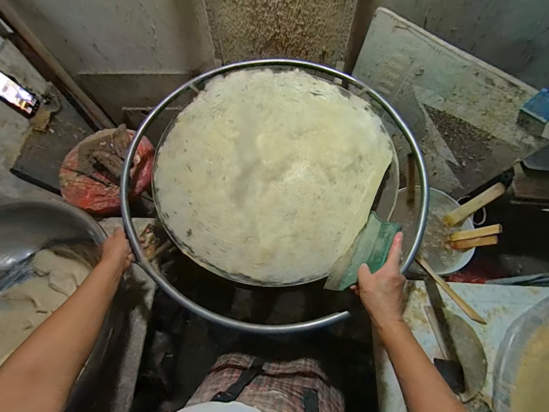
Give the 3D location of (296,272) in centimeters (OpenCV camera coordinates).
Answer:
(4.9, 14.8, 51.2)

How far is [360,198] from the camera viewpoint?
57.3 cm

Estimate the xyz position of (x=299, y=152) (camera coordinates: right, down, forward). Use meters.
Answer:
(0.067, -0.145, 0.625)

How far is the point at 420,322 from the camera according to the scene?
63.6cm

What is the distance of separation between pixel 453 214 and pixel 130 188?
107.1cm

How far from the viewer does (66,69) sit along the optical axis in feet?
3.103

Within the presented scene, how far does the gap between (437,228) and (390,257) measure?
0.497m

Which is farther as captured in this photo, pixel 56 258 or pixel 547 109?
pixel 56 258

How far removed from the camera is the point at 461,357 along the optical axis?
597mm

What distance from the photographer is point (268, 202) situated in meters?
0.571

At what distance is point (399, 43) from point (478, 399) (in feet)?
3.295

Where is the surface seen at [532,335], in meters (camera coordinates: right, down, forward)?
(0.658, 0.330, 0.589)

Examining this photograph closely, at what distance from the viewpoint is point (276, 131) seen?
0.651m

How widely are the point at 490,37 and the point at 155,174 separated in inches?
49.39

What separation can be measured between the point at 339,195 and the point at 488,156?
0.546 m

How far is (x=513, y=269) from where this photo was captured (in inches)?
54.64

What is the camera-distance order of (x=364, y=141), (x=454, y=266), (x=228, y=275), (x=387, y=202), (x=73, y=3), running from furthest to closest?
(x=73, y=3)
(x=454, y=266)
(x=364, y=141)
(x=387, y=202)
(x=228, y=275)

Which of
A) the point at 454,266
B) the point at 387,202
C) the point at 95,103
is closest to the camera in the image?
the point at 387,202

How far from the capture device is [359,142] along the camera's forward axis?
0.633 metres

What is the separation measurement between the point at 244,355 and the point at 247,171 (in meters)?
0.524

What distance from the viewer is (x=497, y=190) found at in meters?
0.680

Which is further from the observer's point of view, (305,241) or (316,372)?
(316,372)

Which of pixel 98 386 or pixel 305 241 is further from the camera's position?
pixel 98 386
